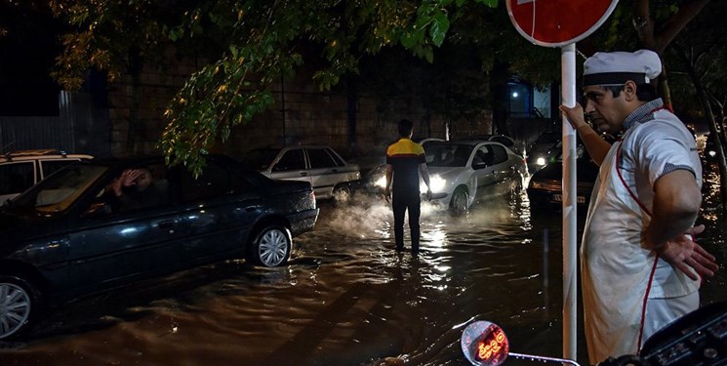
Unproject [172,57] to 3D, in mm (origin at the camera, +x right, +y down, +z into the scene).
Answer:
(-5536, -3643, 17828)

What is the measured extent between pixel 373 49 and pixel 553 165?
904 cm

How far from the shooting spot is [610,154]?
2.58 m

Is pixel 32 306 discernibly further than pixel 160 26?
No

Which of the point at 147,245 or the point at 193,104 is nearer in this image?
the point at 193,104

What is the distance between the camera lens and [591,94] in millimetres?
2658

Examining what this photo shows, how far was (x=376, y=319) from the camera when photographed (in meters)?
5.94

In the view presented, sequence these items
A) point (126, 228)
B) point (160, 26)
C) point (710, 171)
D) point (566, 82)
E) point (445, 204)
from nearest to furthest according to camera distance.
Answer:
point (566, 82) < point (126, 228) < point (160, 26) < point (445, 204) < point (710, 171)

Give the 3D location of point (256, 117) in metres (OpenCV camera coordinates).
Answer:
(-3.59, -2.18, 20.58)

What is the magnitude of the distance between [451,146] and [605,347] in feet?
34.6

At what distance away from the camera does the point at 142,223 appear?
20.6 ft

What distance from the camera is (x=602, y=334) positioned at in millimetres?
2582

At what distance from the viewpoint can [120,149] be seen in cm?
1647

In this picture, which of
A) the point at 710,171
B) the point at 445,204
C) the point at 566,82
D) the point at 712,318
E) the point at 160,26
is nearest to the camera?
the point at 712,318

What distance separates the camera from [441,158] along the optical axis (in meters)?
12.8

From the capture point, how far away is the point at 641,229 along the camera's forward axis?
242 centimetres

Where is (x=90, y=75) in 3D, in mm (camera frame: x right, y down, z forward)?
(-6913, -2716, 15586)

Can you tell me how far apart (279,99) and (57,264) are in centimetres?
1653

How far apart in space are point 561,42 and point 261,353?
11.3ft

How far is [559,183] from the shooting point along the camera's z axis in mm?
11727

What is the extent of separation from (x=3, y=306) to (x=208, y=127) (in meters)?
3.09

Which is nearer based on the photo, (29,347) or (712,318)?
(712,318)

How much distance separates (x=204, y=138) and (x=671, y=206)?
2.62 meters
